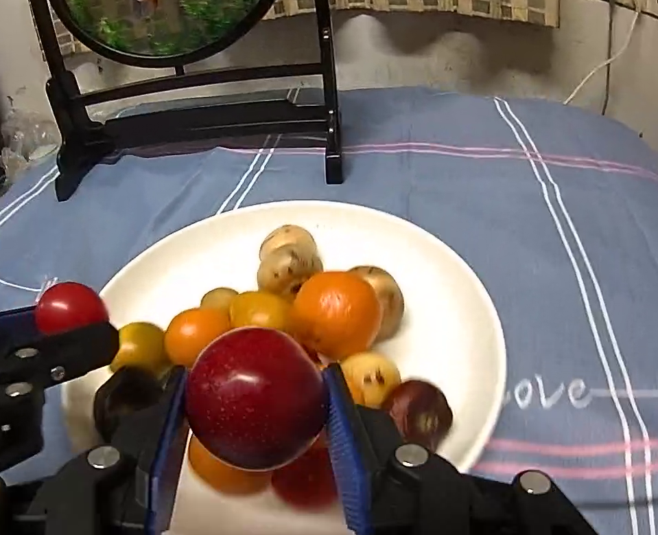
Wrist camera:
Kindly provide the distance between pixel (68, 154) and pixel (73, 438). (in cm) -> 42.1 cm
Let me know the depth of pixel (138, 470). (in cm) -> 6.7 cm
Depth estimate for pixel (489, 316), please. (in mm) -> 230 mm
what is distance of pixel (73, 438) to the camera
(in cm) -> 17.4 cm
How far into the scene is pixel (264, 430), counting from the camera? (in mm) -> 94 mm
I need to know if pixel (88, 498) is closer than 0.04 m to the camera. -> No
